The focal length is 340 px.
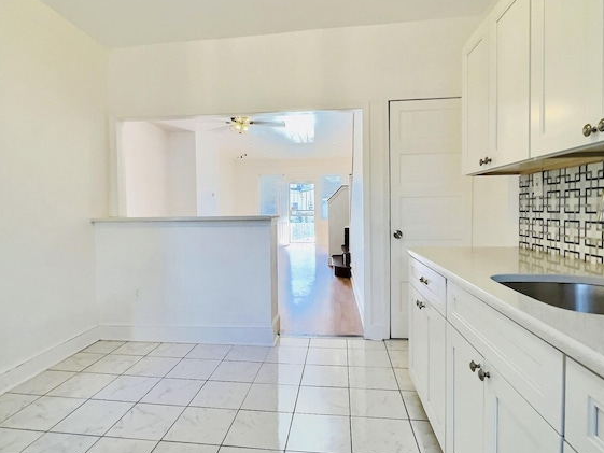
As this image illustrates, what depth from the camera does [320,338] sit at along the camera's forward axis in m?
3.10

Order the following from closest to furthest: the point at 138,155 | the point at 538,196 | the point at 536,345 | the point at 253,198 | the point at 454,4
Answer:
the point at 536,345, the point at 538,196, the point at 454,4, the point at 138,155, the point at 253,198

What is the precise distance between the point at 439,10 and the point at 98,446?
358cm

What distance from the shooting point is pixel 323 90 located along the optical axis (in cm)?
295

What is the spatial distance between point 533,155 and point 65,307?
3.25 m

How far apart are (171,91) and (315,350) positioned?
2.61 m

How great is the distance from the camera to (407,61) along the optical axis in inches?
113

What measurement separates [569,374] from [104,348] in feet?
10.5

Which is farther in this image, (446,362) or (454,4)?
(454,4)

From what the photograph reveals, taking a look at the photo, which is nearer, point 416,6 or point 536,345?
point 536,345

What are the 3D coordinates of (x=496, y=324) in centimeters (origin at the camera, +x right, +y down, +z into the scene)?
(57, 29, 103)

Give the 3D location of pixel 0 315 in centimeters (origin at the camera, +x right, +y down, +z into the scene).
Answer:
(-193, 57, 212)

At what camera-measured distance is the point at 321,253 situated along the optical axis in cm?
894

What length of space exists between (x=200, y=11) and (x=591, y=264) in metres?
2.89

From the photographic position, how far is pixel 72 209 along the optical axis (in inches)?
109

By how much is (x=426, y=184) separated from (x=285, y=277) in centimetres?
350

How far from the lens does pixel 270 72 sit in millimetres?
2983

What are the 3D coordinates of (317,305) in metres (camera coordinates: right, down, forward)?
(0.18, 0.96, 4.20)

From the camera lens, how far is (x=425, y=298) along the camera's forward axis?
5.88ft

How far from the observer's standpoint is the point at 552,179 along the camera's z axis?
1839 millimetres

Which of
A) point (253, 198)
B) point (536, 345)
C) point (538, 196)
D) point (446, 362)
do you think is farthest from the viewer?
point (253, 198)

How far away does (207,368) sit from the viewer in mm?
2508

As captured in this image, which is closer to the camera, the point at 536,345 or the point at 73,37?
the point at 536,345
